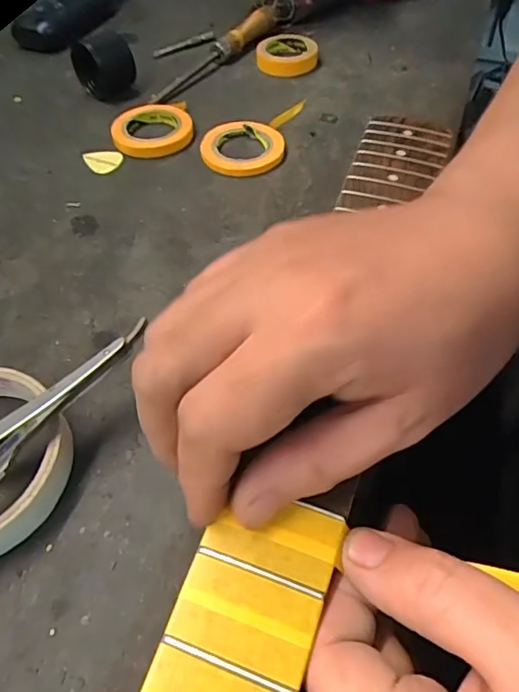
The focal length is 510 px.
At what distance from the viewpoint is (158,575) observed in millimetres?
198

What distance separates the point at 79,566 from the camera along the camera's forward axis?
201 millimetres

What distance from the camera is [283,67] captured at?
17.05 inches

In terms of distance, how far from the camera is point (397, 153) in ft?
1.040

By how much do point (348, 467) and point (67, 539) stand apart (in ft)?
0.394

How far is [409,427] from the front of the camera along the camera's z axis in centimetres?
16.7

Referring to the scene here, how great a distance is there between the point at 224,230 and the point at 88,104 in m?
0.203

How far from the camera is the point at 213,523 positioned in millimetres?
183

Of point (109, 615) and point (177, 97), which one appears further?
point (177, 97)

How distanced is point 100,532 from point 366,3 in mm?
543

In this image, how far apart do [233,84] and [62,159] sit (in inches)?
6.56

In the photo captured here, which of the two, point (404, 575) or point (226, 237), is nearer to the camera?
point (404, 575)

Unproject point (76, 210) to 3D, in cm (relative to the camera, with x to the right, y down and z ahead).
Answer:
(-12.0, -8.9, 33.2)

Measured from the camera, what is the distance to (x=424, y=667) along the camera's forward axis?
0.559 ft

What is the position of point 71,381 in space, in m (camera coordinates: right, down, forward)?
(-0.080, 0.015, 0.216)

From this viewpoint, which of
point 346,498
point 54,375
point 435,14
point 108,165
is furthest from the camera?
point 435,14

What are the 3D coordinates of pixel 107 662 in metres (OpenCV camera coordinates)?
(-0.054, 0.113, 0.181)

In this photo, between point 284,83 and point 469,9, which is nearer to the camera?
point 284,83

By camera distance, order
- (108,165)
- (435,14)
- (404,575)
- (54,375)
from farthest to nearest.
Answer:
(435,14), (108,165), (54,375), (404,575)

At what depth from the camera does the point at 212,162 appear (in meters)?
0.353

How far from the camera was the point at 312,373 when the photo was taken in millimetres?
146

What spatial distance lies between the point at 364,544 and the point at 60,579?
0.118 metres

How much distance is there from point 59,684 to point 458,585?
5.50 inches
